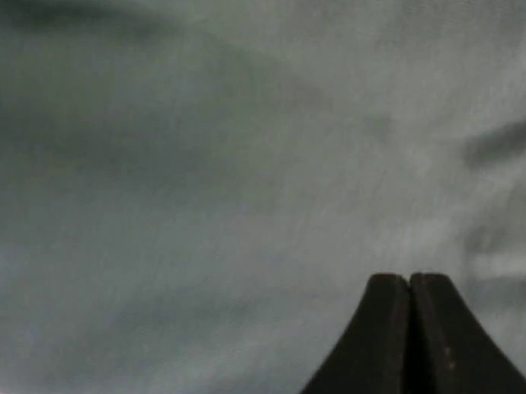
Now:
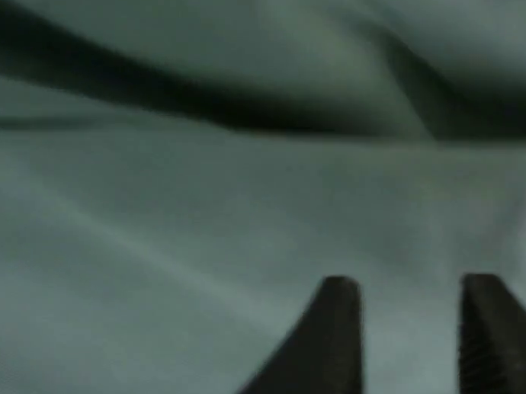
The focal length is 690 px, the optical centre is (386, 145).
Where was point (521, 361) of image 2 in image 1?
on the gripper
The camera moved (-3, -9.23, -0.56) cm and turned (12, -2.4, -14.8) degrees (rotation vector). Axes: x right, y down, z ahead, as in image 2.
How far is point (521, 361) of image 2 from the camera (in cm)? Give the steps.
In image 1: it moves with the camera, so can't triangulate
Estimated depth ≈ 8.5 cm
